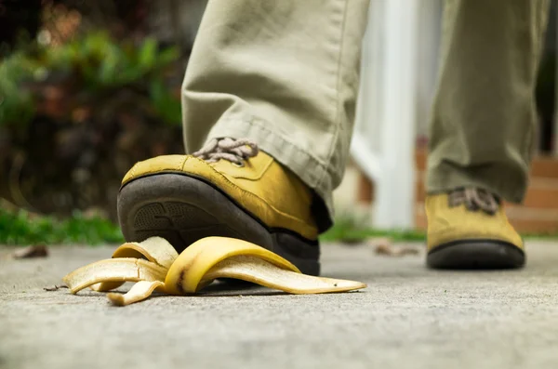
The yellow hiking shoe at (220, 202) — how wide is it in reality? (in cm)
=> 9 centimetres.
Give the depth of the black rubber sole at (201, 217) relative to the camera. (in cm)
=> 96 centimetres.
Could you work out the distance between the black rubber sole at (201, 217) and the shoe lace at (228, 151)? (in cm)
=> 9 centimetres.
What would a ruler say the banana peel is, lengthwise? (in cm)
=> 27 centimetres.
